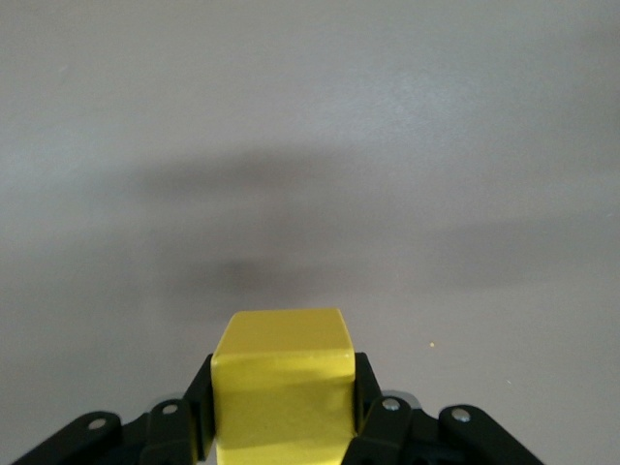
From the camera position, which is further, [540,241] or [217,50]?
[540,241]

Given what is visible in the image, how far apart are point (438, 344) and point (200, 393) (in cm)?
25.6

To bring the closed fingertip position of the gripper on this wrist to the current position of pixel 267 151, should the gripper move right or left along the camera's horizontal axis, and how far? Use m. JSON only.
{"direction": "left", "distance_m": 0.024}

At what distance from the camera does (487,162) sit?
0.294m

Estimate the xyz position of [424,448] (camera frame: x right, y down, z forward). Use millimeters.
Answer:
(31, 59, 103)

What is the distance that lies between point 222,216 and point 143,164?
0.245ft

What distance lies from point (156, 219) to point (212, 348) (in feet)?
0.408

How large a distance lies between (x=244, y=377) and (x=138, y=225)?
227 millimetres

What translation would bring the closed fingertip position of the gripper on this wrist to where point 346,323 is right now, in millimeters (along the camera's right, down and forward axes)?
(40, 18, 164)

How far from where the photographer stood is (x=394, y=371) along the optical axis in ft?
1.106

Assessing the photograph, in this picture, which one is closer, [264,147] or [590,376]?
[264,147]

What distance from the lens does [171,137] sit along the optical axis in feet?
0.966

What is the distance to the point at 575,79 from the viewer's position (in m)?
0.278

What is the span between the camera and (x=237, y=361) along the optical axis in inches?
5.04

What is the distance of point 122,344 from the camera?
13.26 inches

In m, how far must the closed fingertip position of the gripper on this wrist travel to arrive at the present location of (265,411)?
0.034

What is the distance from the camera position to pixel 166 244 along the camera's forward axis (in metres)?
0.315

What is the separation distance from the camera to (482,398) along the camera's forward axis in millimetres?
342

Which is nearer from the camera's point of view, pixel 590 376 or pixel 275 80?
pixel 275 80

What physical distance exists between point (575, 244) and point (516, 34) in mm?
173

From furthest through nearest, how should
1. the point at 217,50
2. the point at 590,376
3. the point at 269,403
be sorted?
the point at 590,376
the point at 217,50
the point at 269,403

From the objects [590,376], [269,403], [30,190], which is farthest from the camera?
[590,376]

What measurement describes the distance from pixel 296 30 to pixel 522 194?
0.711 feet

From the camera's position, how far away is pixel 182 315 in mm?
329

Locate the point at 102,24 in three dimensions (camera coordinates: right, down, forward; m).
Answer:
(-0.157, -0.156, 0.276)

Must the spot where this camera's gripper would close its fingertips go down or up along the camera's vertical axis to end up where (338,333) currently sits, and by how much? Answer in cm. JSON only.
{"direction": "up", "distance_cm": 2.1}

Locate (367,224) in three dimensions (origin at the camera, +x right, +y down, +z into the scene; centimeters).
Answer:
(4.5, -0.8, 30.7)
